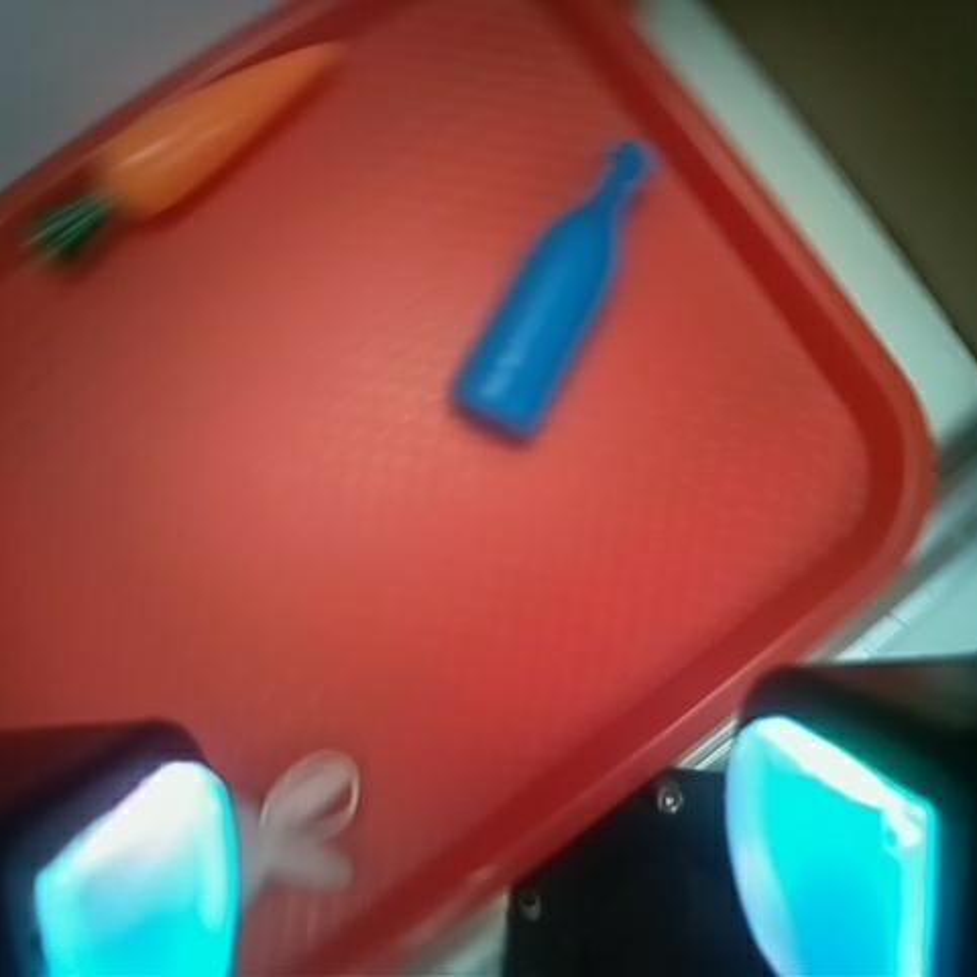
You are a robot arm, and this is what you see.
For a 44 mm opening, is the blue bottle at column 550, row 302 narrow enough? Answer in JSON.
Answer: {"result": true}
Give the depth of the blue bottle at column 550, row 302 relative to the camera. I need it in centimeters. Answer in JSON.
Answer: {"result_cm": 23.1}
